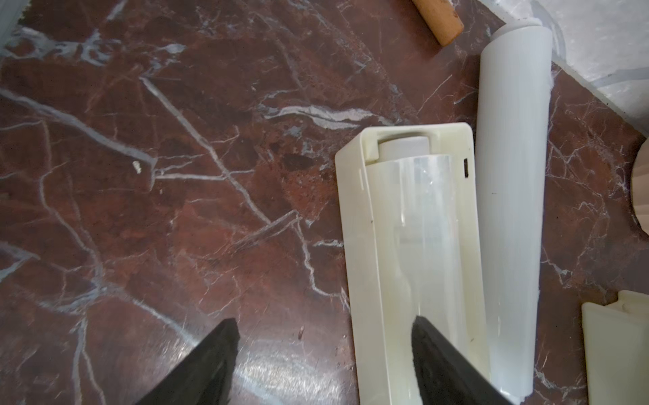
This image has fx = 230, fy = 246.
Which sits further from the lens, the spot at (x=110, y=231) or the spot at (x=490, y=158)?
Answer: the spot at (x=490, y=158)
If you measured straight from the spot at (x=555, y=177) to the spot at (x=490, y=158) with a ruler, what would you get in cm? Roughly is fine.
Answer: 14 centimeters
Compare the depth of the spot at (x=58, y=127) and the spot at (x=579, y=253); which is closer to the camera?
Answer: the spot at (x=58, y=127)
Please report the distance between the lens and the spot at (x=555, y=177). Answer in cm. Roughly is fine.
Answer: 28 centimeters
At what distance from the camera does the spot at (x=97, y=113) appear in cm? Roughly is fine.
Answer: 16 centimeters
